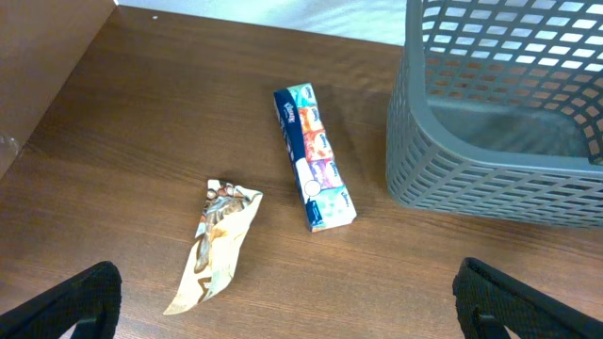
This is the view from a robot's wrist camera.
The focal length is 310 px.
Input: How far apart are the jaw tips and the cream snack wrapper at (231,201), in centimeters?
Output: 39.8 cm.
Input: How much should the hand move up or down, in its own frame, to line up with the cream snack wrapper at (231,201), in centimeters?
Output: 18.2 cm down.
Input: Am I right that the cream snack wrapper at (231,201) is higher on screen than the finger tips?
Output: Yes.
